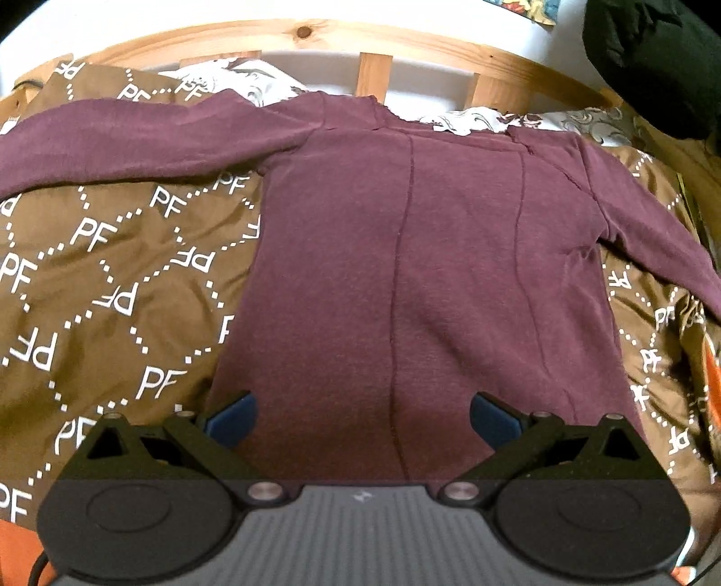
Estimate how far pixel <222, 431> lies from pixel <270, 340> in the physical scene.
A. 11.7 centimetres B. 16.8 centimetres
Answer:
A
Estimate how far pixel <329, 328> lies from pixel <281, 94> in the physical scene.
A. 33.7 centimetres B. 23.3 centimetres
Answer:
A
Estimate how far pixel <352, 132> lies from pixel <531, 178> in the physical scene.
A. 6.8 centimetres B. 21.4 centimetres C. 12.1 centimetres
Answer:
B
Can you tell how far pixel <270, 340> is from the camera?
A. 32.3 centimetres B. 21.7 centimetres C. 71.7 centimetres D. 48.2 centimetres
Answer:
B
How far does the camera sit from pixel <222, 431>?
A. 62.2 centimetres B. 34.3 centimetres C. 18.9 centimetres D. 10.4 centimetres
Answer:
D
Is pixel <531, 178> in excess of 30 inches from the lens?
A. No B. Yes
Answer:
A
